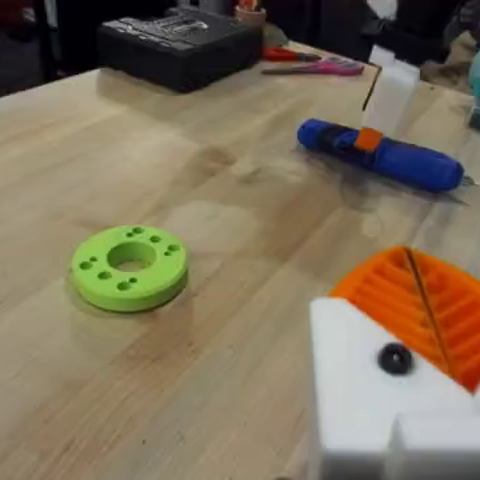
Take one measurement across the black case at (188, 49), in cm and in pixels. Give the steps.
True size: about 26.4 cm
Endpoints: (99, 49), (262, 49)
Size in pixels = 262 - 99 = 163 px
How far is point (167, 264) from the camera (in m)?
0.386
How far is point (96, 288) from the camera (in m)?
0.355
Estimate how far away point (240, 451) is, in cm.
29.4
